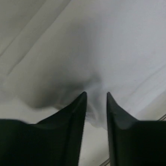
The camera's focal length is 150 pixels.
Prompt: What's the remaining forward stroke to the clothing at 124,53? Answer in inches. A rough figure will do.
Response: Around 2 in.

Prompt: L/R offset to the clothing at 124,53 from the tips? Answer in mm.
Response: Right 33 mm.

